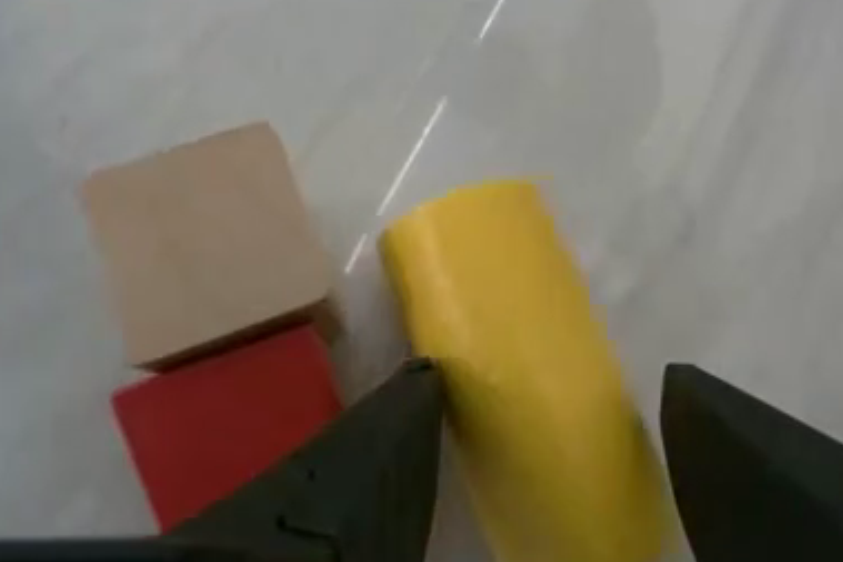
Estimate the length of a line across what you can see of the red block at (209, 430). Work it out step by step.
Actual span ≈ 2.8 cm
Edges: (134, 461), (334, 379)
Apparent span = sqrt((334 - 134)^2 + (461 - 379)^2) = 216 px
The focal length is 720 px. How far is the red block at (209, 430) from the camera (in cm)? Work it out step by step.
Depth = focal length * actual span / apparent span = 720 * 2.8 / 216 = 9.3 cm
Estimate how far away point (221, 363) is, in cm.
9.8
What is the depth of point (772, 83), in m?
0.153
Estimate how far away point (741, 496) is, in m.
0.079
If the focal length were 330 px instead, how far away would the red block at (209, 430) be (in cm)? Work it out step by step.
Depth = focal length * actual span / apparent span = 330 * 2.8 / 216 = 4.3 cm
